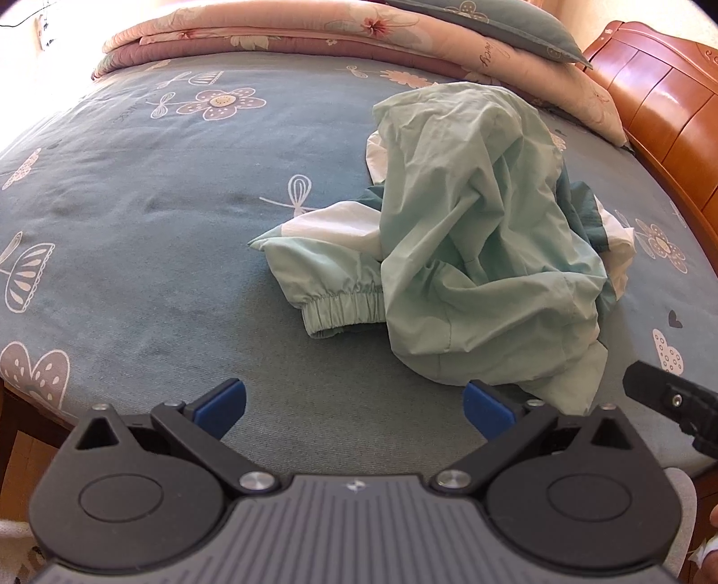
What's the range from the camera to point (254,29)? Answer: Roughly 0.746 m.
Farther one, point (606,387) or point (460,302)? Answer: Point (606,387), by depth.
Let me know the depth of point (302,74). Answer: Its depth is about 0.650 m.
